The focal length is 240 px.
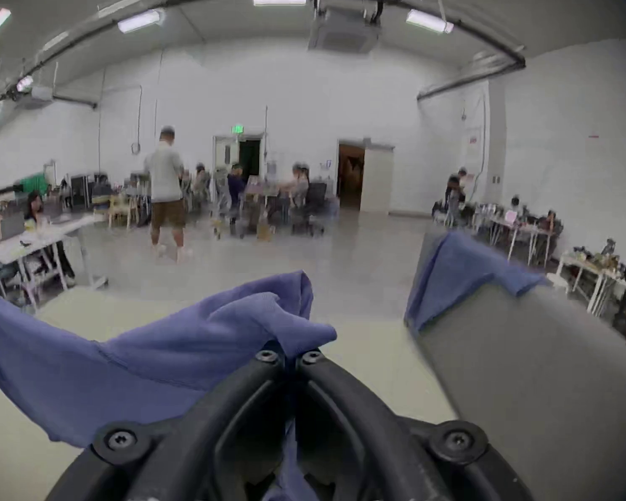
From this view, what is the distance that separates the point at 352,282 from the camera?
103.99 inches

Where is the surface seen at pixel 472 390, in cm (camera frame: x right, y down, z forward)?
(48.6, 41.4, 53.8)

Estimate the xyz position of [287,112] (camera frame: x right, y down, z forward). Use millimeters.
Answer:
(-625, -3814, 5905)

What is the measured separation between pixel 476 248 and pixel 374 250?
3.245 metres

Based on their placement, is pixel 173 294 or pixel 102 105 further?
pixel 102 105

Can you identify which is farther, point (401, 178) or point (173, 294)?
point (401, 178)

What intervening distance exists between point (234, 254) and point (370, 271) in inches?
72.33

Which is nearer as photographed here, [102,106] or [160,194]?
[160,194]

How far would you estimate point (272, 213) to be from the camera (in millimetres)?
4706

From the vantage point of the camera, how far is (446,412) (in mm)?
604

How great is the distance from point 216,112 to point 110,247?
484.4 cm

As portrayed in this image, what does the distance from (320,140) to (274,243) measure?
12.974 feet

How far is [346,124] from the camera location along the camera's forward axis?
6.130 m

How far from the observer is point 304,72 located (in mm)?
5547

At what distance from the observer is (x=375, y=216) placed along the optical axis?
6.640m

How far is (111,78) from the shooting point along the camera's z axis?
4629mm

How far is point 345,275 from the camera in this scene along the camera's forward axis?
111.08 inches

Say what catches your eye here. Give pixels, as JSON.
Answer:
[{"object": "cloth", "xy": [155, 352]}]
